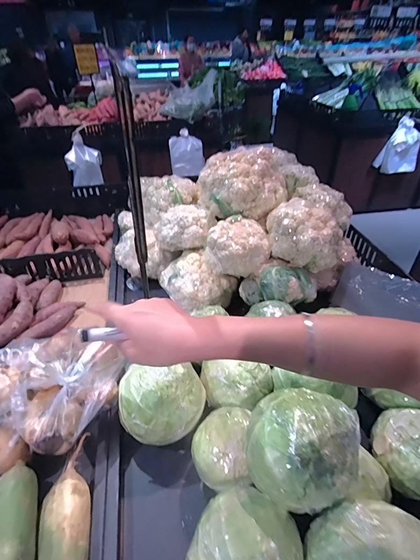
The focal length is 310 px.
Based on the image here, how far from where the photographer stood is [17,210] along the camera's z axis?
2269 millimetres

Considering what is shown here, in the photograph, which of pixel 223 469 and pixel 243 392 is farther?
pixel 243 392

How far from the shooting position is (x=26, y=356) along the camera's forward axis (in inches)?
25.42

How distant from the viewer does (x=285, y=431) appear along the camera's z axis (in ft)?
1.336

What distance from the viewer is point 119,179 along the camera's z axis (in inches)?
93.28

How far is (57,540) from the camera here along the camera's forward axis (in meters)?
0.443

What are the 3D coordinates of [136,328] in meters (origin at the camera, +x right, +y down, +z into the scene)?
(-0.080, 0.052, 0.338)

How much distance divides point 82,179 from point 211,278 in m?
1.801

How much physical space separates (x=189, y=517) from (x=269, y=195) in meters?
0.744

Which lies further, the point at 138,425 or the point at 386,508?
the point at 138,425

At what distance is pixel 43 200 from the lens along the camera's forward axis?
7.330 feet

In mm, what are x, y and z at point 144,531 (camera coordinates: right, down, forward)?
(-108, 412, 510)

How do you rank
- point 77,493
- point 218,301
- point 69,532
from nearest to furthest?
point 69,532 < point 77,493 < point 218,301

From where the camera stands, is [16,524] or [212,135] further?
[212,135]

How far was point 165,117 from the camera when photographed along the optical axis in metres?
2.417

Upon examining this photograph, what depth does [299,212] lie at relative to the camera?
783 mm

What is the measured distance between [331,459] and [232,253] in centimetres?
49.5

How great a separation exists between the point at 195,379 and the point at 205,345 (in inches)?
12.02

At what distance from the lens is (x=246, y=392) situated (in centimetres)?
59.8

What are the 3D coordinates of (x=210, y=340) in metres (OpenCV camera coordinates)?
(0.001, 0.064, 0.327)

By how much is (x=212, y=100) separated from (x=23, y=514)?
8.426ft

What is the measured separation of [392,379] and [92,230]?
1.129 metres

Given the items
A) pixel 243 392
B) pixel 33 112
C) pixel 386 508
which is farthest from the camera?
pixel 33 112
